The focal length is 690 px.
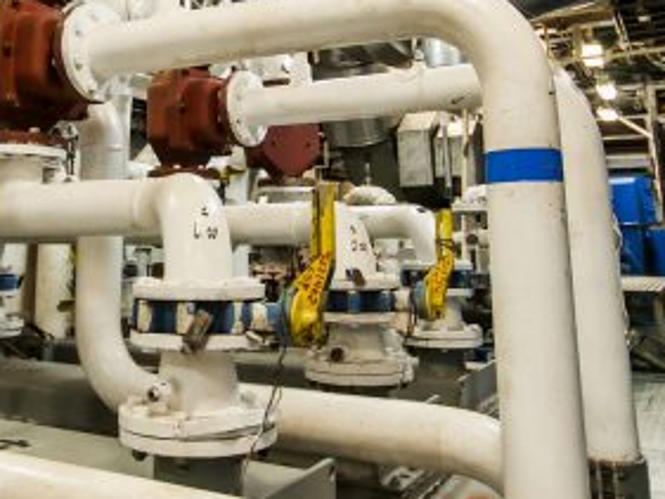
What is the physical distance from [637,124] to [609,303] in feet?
29.3

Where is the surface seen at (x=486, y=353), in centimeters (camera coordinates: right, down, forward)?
(61, 41, 301)

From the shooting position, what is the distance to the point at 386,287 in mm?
1959

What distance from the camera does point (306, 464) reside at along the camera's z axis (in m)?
1.77

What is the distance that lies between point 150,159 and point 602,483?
2.52 m

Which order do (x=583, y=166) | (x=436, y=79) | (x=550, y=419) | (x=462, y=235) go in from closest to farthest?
1. (x=550, y=419)
2. (x=583, y=166)
3. (x=436, y=79)
4. (x=462, y=235)

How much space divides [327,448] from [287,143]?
1381 millimetres

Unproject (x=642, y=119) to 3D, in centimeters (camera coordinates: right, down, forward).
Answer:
(396, -174, 943)

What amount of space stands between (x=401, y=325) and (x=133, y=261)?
143cm

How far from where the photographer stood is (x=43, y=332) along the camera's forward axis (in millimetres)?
2362

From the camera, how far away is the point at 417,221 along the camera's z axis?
2.52 meters

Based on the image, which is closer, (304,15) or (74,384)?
(304,15)

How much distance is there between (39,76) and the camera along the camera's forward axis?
131 centimetres

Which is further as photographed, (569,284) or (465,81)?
(465,81)

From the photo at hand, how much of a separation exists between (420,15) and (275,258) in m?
2.91

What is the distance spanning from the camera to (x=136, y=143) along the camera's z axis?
434 centimetres

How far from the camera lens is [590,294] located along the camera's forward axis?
135 cm

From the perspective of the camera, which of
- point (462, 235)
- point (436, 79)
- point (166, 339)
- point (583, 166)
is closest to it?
point (166, 339)

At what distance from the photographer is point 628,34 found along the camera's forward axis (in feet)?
15.9

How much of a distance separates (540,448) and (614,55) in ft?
19.3

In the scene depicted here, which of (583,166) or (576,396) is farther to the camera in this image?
(583,166)

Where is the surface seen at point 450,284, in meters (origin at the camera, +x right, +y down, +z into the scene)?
(0.41, 0.11, 2.59)

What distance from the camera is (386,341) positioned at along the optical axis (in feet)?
6.88
